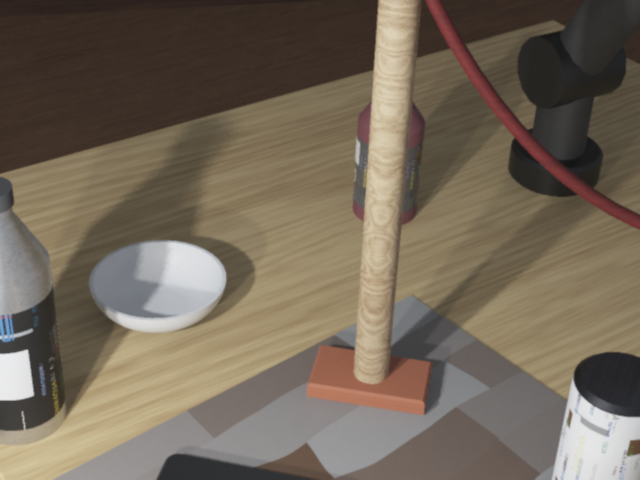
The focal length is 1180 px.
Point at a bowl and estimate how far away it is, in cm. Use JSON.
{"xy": [157, 285], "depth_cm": 107.6}
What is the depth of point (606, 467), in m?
0.809
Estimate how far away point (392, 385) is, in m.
0.955
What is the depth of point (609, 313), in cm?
107.2
